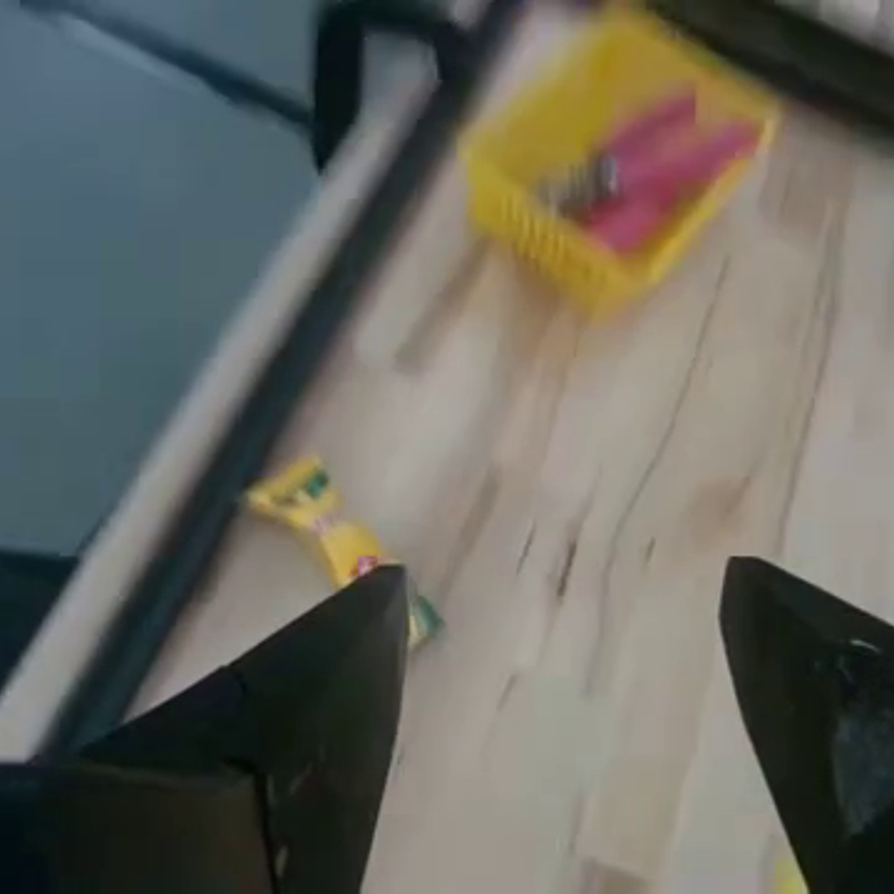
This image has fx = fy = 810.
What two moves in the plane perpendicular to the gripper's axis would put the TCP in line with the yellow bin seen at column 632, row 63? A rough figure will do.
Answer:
right 6 cm, up 11 cm
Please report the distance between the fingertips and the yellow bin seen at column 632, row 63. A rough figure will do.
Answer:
~42 cm
